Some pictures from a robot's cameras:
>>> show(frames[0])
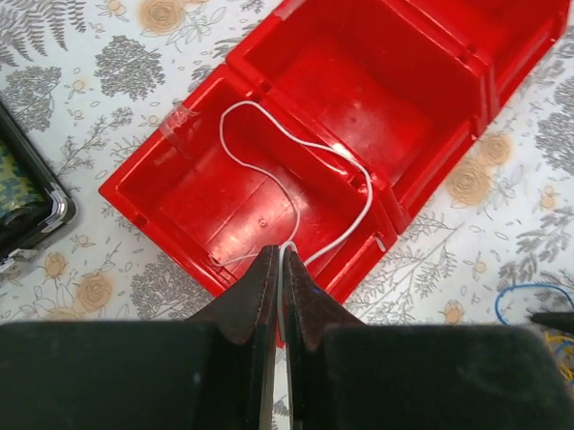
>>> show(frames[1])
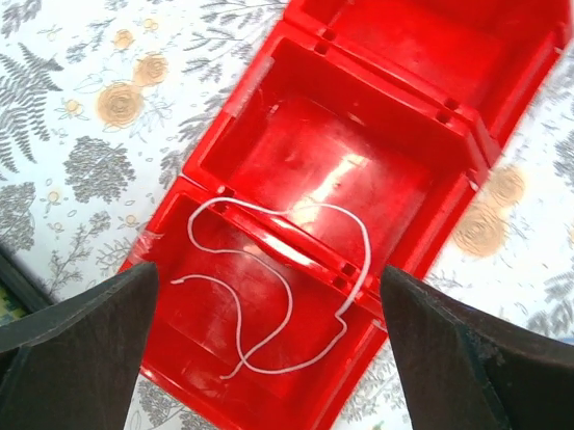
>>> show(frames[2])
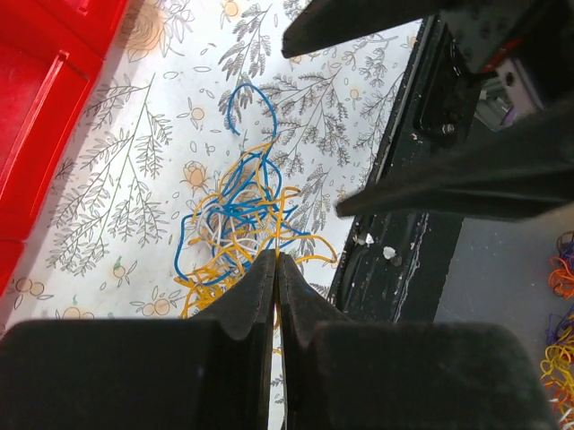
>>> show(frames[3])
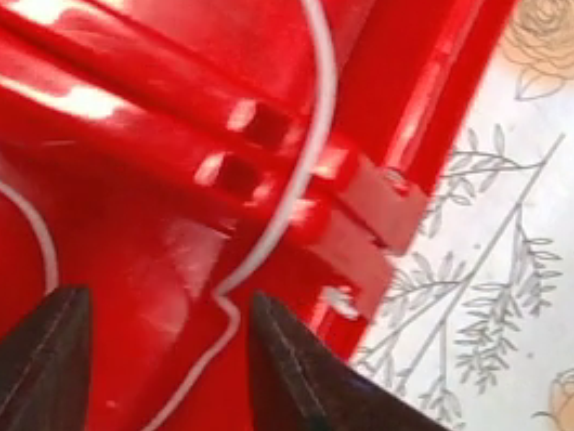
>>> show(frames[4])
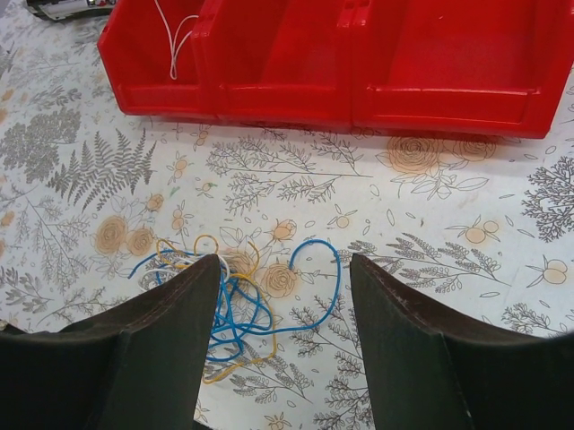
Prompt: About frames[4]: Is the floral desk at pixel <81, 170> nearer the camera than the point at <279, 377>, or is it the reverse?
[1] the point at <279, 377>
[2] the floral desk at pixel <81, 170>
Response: 1

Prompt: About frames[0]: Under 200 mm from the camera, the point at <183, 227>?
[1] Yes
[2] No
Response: 2

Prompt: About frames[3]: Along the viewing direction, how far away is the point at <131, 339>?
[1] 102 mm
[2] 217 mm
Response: 2

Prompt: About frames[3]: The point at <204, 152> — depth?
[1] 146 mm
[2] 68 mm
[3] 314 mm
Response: 1

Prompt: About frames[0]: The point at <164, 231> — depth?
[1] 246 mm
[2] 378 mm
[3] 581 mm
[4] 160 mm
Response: 1

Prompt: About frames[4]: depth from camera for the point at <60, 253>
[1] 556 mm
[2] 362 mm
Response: 2

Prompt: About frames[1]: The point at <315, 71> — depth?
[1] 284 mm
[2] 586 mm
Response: 1

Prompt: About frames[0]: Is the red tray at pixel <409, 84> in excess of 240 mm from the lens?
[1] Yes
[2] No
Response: 1

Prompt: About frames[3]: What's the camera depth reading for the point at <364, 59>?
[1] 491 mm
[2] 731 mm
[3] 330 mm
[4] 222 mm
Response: 4

